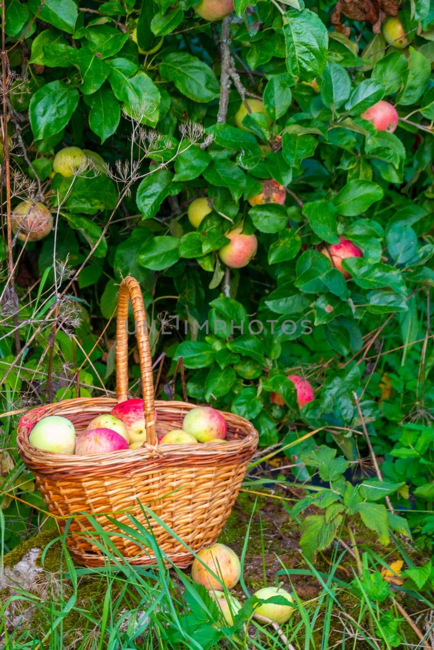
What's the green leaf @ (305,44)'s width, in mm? 59 millimeters
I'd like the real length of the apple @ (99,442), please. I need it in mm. 69 millimeters
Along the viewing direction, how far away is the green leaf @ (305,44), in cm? 142.4 centimeters
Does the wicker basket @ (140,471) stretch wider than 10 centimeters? Yes
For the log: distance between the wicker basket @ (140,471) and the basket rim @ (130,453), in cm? 2.9 centimeters
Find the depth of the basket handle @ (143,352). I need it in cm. 135.6 centimeters
